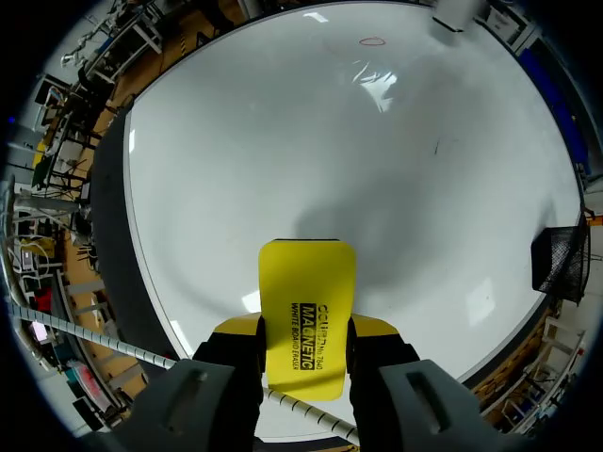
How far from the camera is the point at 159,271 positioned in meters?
0.17

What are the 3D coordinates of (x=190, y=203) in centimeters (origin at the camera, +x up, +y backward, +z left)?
(2.6, -16.8, 11.2)

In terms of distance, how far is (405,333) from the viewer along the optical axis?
0.14m

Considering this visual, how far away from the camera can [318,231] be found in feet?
0.51

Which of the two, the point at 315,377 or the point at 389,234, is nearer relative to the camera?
the point at 315,377

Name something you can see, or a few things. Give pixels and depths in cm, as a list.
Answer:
- yellow eraser (308,301): 9.3 cm

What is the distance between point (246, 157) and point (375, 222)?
124 millimetres

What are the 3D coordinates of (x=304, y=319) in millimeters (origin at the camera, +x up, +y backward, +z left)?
(-45, -93, 1)

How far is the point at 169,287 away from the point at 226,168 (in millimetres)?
140

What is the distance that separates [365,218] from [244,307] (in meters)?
0.13

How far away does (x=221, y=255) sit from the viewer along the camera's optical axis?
0.536ft

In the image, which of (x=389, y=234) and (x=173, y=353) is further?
(x=173, y=353)

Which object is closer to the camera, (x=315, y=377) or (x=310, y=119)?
(x=315, y=377)

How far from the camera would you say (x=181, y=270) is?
16.8cm

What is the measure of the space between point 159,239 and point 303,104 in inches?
7.96

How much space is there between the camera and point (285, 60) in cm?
16.5

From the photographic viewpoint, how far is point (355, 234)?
0.15m

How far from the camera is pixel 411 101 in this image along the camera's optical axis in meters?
0.15
